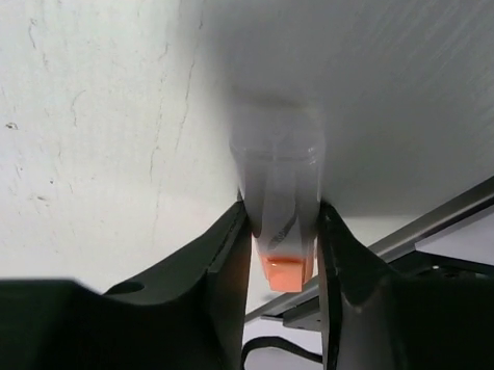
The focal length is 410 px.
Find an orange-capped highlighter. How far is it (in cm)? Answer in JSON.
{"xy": [279, 226], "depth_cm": 13.3}
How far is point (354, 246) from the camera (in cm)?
10.1
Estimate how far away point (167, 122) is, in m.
0.11
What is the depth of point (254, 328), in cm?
35.7
